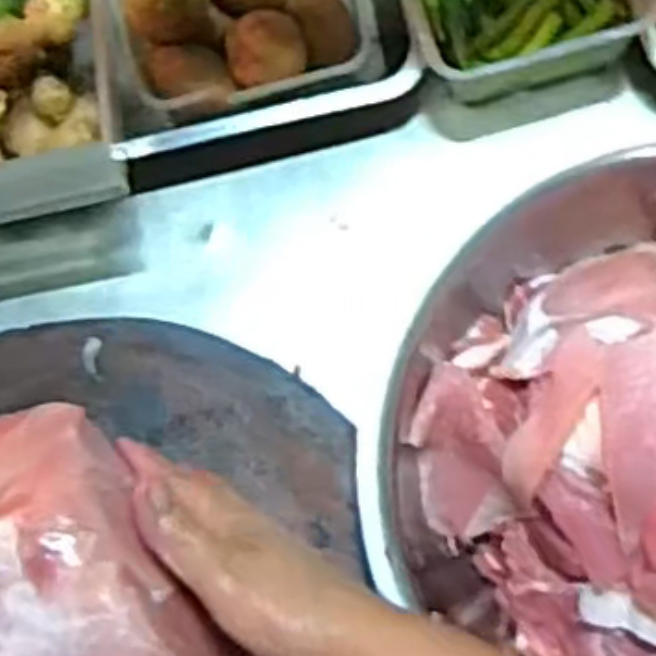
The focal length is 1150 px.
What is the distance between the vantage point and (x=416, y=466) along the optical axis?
671 millimetres

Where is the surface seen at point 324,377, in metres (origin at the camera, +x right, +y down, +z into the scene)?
(-0.002, 0.032, 0.754)

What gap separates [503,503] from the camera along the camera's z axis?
0.652 metres

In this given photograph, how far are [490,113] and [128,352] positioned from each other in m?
0.303

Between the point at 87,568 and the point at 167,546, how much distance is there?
0.109 ft

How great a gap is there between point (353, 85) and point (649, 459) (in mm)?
323

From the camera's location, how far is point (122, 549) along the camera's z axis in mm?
483

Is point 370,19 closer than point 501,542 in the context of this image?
No

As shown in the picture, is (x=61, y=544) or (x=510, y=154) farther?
(x=510, y=154)

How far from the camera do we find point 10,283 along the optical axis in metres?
0.784

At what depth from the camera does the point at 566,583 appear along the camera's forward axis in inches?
24.87

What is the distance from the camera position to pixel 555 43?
731 millimetres

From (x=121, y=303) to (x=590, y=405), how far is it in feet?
1.057

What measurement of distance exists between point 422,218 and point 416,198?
14 mm

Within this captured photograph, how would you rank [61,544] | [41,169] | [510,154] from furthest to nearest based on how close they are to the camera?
[510,154] → [41,169] → [61,544]

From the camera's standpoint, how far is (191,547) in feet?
1.593

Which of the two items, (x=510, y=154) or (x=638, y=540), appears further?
(x=510, y=154)

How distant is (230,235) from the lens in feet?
2.525

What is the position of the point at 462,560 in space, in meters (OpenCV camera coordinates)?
(0.081, 0.139, 0.693)

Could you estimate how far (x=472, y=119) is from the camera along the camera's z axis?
78.6 centimetres

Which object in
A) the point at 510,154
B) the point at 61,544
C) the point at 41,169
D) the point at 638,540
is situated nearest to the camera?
the point at 61,544

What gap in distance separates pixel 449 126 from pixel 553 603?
0.328 m

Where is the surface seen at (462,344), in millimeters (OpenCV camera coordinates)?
(81, 10, 688)
